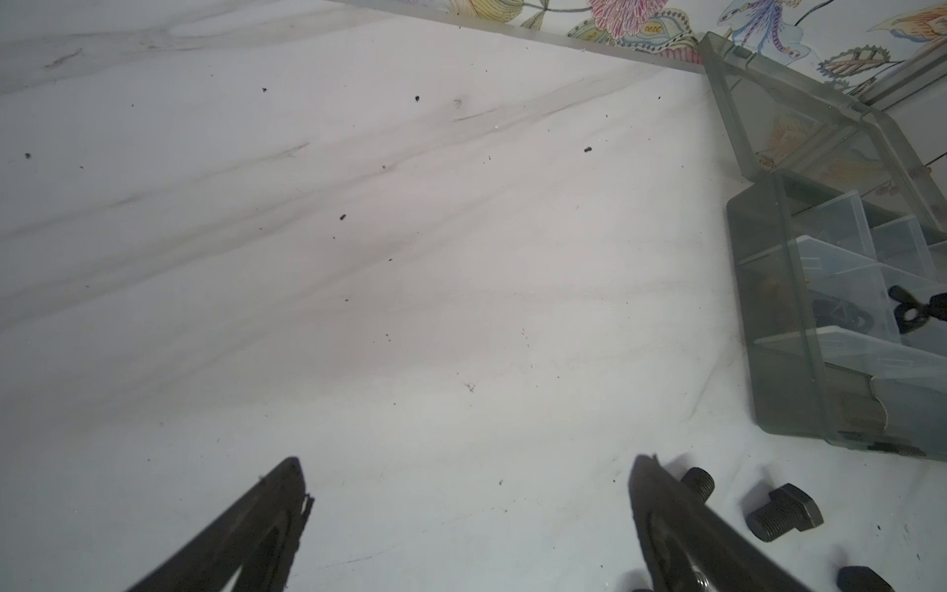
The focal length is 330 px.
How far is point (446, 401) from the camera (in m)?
0.193
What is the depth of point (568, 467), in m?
0.202
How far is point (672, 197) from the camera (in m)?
0.295
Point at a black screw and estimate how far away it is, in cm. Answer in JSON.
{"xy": [784, 513], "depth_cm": 21.5}
